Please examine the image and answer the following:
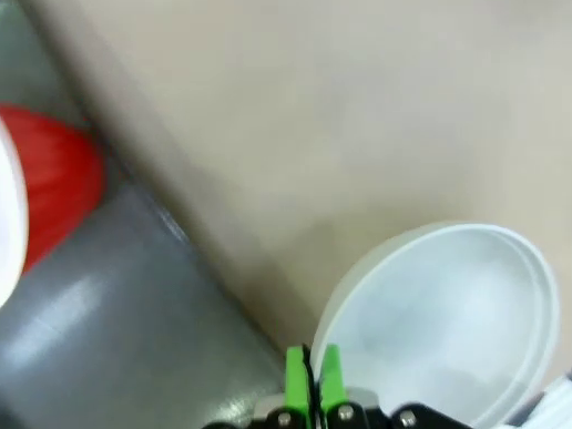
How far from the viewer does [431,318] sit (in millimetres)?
168

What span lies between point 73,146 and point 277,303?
0.152 m

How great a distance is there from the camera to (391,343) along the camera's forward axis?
16.9cm

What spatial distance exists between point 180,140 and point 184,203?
1.46 inches

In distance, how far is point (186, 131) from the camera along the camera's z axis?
0.217 metres

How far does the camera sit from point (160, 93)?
21.1 cm

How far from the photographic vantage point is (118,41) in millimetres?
201

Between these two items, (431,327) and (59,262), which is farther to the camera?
(59,262)

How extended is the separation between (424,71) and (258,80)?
92mm

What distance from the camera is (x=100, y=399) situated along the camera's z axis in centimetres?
26.6

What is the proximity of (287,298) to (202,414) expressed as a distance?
118 millimetres

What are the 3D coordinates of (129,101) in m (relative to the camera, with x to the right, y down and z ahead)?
(-0.090, -0.065, 0.212)

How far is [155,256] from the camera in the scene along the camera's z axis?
0.233 metres

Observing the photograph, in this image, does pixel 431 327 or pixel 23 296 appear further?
pixel 23 296

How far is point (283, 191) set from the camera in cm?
22.7

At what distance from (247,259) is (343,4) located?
0.157 metres

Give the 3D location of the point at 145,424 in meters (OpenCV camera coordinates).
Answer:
(-0.113, 0.163, 0.273)

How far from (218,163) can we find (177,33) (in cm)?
7.7

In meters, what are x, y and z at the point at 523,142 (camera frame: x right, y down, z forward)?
(0.147, -0.046, 0.216)

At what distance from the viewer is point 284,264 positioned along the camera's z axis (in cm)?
24.1
